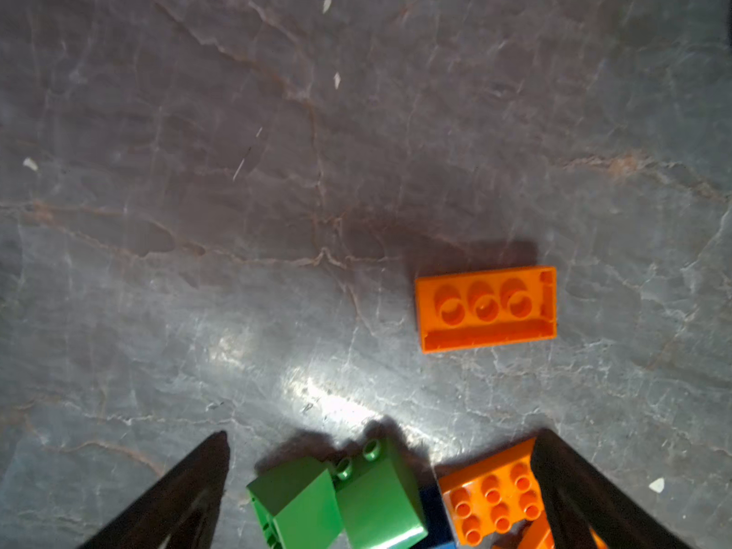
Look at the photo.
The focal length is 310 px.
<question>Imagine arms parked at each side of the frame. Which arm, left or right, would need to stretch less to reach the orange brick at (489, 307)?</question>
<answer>Right</answer>
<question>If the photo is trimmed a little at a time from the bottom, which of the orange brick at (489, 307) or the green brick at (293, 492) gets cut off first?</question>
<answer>The green brick</answer>
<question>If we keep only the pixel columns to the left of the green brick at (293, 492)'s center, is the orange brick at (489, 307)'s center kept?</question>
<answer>No</answer>
